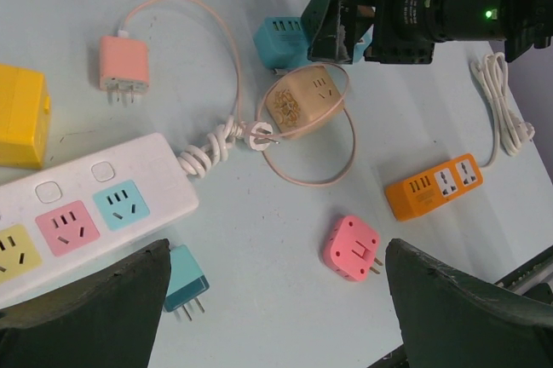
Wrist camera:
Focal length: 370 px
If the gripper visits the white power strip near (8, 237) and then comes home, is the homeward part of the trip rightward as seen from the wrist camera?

yes

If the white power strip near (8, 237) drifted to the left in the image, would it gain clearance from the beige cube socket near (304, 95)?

yes

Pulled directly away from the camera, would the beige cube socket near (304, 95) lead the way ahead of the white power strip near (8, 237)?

yes

